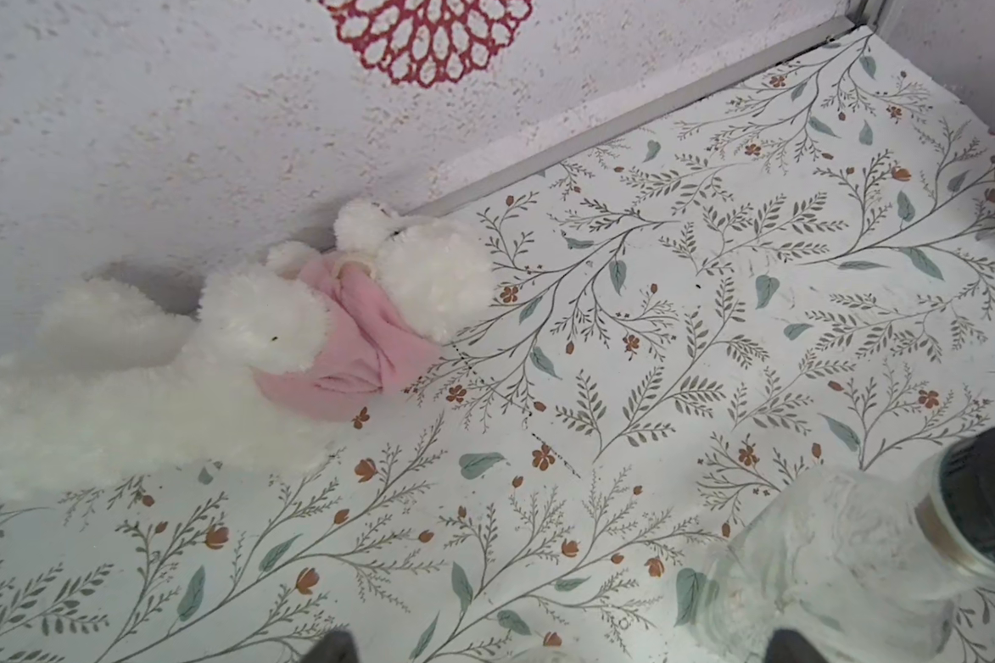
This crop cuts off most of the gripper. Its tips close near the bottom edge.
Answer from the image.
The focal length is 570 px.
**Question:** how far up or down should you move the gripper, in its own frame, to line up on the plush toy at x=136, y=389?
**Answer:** down by 0.081 m

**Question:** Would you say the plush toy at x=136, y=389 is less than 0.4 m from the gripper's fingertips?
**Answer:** yep

